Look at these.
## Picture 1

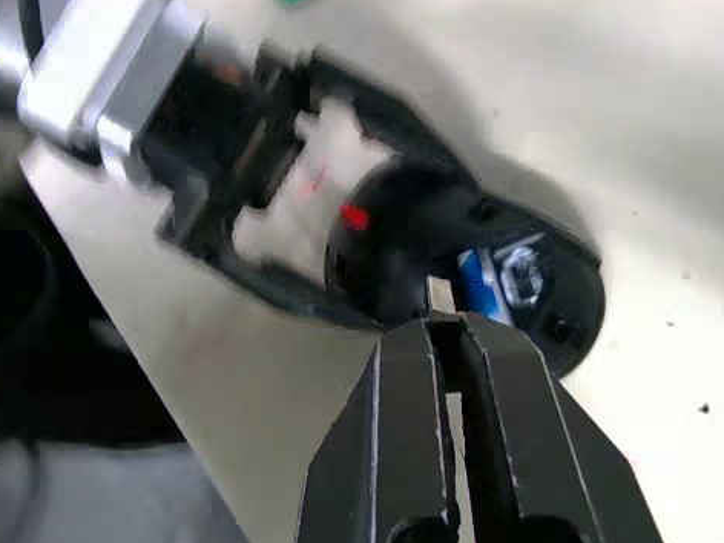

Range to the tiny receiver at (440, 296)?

about 19.2 centimeters

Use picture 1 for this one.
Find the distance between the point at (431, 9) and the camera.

about 26.8 centimeters

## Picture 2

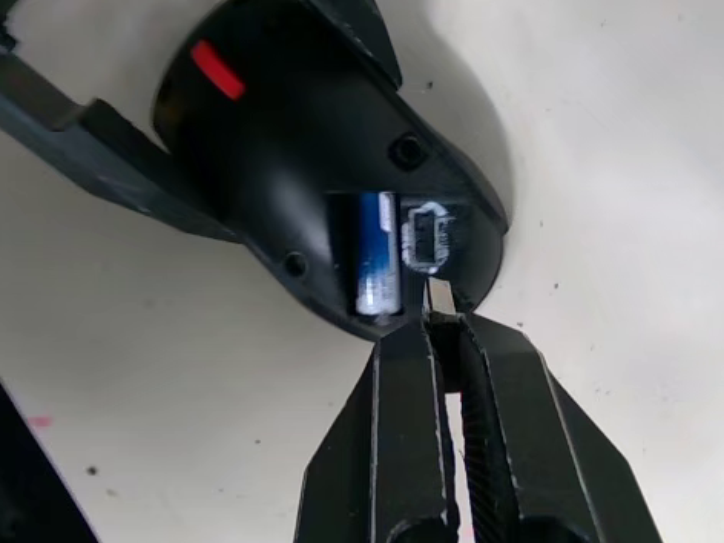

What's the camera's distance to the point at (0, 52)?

about 13.7 centimeters

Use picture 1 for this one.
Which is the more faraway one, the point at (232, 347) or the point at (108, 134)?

the point at (232, 347)

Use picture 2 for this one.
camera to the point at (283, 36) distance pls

about 15.8 centimeters

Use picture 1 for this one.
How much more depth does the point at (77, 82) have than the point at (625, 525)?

about 10.4 centimeters

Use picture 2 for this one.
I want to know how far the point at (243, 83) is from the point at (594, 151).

about 9.8 centimeters

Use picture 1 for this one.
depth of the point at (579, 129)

about 21.2 centimeters

